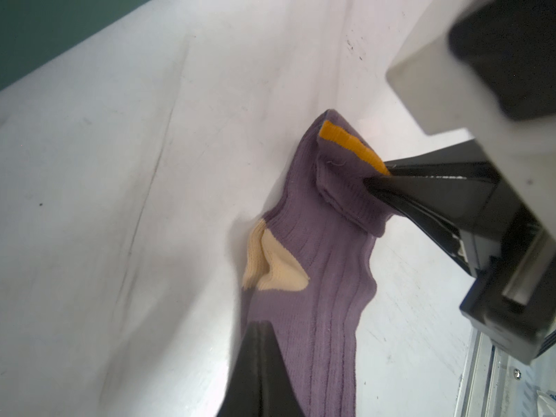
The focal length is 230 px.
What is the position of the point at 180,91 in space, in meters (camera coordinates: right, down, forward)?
(-0.061, -0.068, 0.140)

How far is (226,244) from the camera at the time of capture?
14.1cm

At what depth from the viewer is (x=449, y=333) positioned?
0.780ft

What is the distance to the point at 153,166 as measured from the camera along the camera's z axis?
12.6cm

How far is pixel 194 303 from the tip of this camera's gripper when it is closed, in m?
0.05

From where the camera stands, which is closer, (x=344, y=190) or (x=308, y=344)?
(x=308, y=344)

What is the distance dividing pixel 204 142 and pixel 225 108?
0.03 metres

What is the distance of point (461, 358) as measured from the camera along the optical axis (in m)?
0.24

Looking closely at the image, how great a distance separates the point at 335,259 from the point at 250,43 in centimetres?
16.3

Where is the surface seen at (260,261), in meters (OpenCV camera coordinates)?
(-0.012, 0.030, 0.144)

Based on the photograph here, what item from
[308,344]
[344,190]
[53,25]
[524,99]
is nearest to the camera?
[524,99]

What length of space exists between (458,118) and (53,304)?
0.16m

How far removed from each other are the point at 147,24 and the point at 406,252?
26.1 centimetres

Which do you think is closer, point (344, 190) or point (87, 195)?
point (87, 195)

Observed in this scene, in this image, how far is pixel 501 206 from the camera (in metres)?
0.10

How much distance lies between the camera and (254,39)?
176 millimetres

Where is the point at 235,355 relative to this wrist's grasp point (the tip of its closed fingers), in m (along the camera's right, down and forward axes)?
(-0.016, 0.030, 0.039)

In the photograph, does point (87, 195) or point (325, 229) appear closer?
point (87, 195)

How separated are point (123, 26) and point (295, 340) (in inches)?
8.05

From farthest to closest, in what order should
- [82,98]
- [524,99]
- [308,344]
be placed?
[308,344] → [82,98] → [524,99]

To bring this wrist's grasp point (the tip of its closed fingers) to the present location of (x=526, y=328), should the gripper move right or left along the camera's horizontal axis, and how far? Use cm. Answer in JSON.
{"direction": "right", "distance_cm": 9.1}

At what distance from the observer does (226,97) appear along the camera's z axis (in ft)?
0.51

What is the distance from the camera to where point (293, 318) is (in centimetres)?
15.0

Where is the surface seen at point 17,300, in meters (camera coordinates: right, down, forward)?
(-0.110, 0.036, 0.091)

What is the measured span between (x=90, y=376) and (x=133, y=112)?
0.404 ft

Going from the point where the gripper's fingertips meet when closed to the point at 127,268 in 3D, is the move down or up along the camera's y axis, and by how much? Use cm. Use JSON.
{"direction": "up", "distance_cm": 2.0}

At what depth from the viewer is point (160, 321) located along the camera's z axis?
0.384 feet
